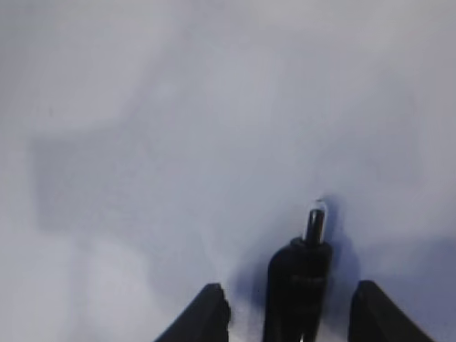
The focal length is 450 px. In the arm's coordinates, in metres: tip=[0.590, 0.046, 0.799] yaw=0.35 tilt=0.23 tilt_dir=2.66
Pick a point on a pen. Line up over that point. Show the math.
Pen: at (296, 341)
Where the gripper would land: (285, 295)
Offset right in the picture ≈ 0.003 m
Offset up in the picture ≈ -0.009 m
Picture right, in the arm's axes = (cos(yaw), sin(yaw)) = (cos(0.35), sin(0.35)) = (0.939, 0.343)
Picture up, in the arm's axes = (-sin(yaw), cos(yaw)) = (-0.343, 0.939)
Move = offset right · picture right + offset up · picture up = 0.003 · (0.939, 0.343) + (-0.009) · (-0.343, 0.939) = (0.006, -0.007) m
New position = tip + move = (0.590, 0.046) + (0.006, -0.007) = (0.596, 0.039) m
Distance to move = √(0.006² + (-0.007)²) = 0.009 m
Lined up already (within 0.02 m)? 0.009 < 0.02, so yes
